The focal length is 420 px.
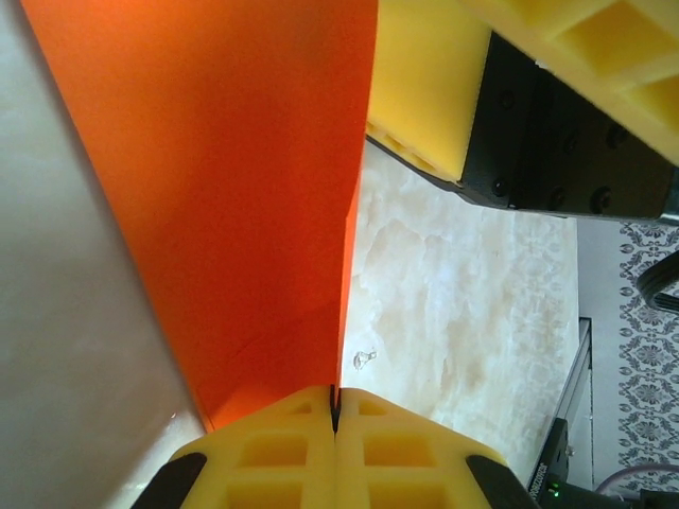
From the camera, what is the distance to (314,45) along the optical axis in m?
0.087

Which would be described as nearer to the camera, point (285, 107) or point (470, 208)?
point (285, 107)

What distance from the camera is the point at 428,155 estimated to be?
123 mm

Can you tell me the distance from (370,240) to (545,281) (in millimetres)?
281

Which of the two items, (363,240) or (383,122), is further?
(363,240)

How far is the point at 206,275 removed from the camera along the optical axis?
0.092 meters

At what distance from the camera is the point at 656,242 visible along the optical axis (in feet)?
1.670

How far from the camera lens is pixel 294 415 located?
78 millimetres

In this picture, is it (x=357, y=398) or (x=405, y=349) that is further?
(x=405, y=349)

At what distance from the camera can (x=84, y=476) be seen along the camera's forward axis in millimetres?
80

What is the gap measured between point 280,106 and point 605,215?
0.259ft

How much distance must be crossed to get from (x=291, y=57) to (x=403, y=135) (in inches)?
1.80

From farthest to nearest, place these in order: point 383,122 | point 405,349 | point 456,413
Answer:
point 456,413 > point 405,349 > point 383,122

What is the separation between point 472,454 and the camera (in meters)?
0.063

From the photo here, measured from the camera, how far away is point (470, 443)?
0.219 feet

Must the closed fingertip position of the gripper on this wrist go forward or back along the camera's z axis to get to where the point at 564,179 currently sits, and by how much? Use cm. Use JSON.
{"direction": "forward", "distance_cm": 1.8}

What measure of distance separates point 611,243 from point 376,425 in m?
0.587

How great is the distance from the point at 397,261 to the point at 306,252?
7.9cm

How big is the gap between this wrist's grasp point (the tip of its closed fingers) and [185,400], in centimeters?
3.5

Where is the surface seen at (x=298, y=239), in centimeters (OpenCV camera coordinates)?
(-0.8, -0.4, 9.5)

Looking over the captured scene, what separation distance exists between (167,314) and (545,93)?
12.3 cm

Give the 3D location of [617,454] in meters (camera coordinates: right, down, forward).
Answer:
(0.423, 0.291, 0.610)

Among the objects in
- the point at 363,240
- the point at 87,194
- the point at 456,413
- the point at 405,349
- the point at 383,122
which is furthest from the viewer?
the point at 456,413

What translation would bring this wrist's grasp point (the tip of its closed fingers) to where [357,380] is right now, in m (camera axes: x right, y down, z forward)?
(0.008, 0.009, 0.056)

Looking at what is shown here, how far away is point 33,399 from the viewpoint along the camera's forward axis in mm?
73

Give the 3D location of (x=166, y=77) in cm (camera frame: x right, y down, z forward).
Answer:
(-3.2, -3.5, 8.0)

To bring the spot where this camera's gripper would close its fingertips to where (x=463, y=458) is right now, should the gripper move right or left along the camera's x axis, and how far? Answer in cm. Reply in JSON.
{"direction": "right", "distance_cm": 1.9}
